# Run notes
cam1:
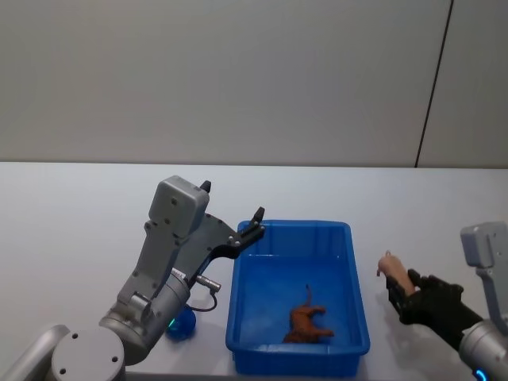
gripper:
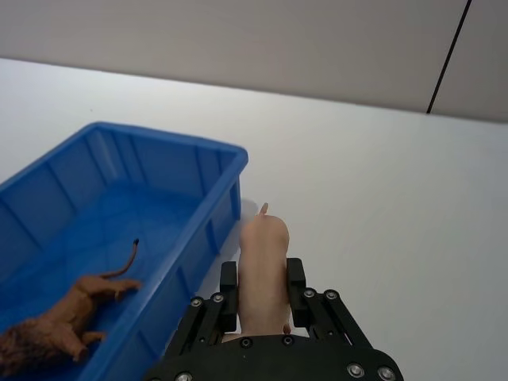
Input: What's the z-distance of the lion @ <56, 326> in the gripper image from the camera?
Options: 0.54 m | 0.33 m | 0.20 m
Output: 0.20 m
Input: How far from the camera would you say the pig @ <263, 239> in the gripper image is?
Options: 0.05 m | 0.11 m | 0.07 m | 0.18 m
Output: 0.18 m
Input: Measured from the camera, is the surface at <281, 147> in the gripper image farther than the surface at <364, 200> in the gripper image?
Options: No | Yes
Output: Yes
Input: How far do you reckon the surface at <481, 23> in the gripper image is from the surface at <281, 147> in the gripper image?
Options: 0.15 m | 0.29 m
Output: 0.29 m
